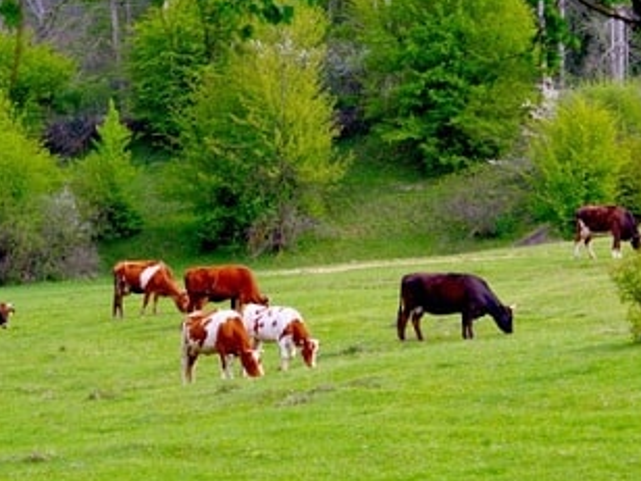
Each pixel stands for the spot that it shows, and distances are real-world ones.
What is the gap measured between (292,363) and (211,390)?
4281 mm

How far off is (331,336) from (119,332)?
24.0 ft

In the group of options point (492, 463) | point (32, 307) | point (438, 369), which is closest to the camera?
point (492, 463)

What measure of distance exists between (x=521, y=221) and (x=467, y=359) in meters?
45.9

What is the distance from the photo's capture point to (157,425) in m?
30.6

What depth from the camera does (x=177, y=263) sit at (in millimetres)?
79469

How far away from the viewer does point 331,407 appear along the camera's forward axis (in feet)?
99.4

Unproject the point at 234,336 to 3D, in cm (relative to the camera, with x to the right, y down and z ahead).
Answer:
(-189, 210, 3630)

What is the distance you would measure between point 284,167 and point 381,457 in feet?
181

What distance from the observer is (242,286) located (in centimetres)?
4712

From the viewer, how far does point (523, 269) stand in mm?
51955

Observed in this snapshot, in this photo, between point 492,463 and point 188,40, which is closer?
point 492,463

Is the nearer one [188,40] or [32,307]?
[32,307]

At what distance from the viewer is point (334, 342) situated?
40238mm

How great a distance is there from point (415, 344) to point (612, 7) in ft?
85.7

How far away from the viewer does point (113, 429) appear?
3064 centimetres

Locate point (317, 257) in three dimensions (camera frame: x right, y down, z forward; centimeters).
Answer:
(-16, 79, 7858)

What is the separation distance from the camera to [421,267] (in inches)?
2235

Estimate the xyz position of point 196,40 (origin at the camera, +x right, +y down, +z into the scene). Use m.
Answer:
(-5.15, -8.28, 69.21)

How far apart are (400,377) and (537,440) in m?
6.35

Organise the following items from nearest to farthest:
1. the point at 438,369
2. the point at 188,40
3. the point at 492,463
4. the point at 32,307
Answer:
the point at 492,463 < the point at 438,369 < the point at 32,307 < the point at 188,40

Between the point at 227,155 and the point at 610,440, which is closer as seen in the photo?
the point at 610,440

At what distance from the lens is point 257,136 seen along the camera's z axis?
79899mm
